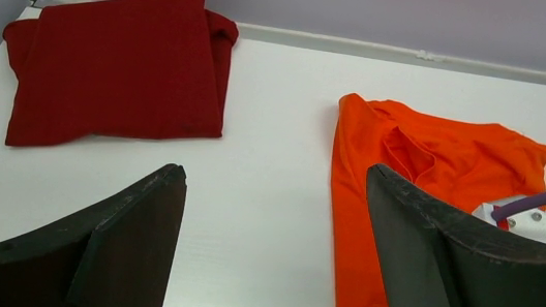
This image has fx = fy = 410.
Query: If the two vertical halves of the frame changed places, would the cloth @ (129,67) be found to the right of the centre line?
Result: yes
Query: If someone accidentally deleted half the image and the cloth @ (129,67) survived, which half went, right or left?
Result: right
